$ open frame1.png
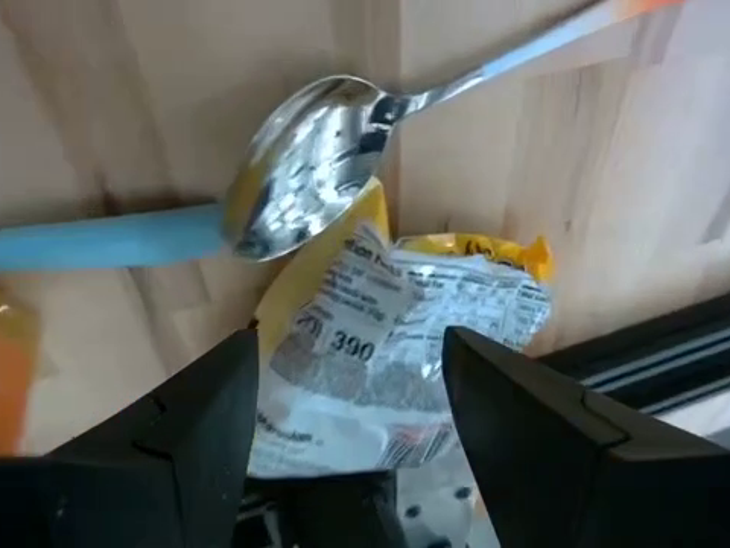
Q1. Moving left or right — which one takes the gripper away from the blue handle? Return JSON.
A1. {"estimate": "right"}

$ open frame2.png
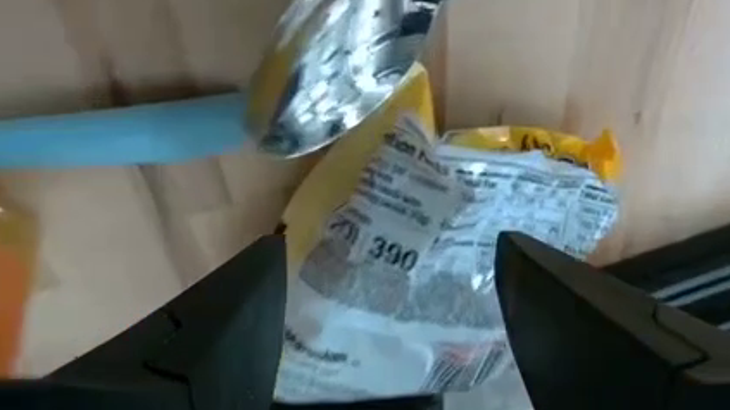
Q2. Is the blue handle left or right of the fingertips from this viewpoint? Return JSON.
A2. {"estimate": "left"}

